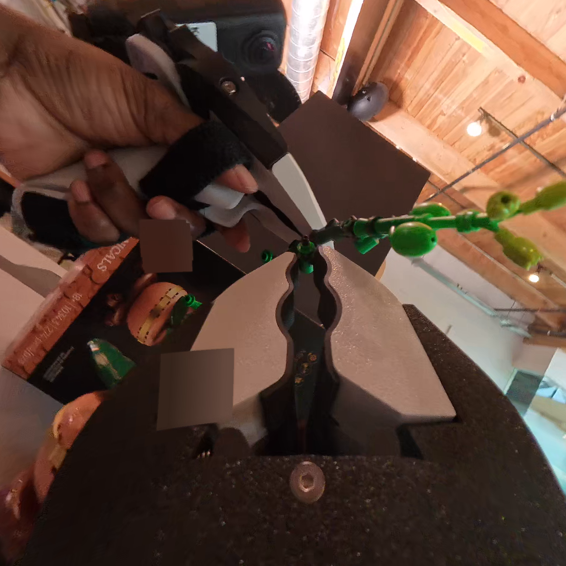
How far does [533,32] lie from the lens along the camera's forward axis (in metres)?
1.87

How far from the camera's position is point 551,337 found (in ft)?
14.55

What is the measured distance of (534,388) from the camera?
4433 mm

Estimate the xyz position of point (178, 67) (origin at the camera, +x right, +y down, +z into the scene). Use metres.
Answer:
(-0.047, -0.098, 0.138)

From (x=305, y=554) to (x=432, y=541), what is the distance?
1.9cm

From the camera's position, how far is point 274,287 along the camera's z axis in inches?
4.00

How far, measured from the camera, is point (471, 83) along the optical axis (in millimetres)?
2408

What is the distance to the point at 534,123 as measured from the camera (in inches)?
92.97

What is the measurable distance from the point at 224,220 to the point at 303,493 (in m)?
0.14

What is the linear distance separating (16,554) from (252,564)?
18.2 centimetres

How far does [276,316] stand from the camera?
0.09m

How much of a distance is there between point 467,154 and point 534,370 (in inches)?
149.49

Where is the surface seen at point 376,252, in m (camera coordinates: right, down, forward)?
(0.158, -0.052, 0.480)

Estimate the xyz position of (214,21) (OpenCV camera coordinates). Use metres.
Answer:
(-0.038, -0.150, 0.171)

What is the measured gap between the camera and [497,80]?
88.83 inches

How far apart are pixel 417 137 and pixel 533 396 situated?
14.371 feet

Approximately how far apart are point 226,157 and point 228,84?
32mm

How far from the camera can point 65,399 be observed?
0.952 feet
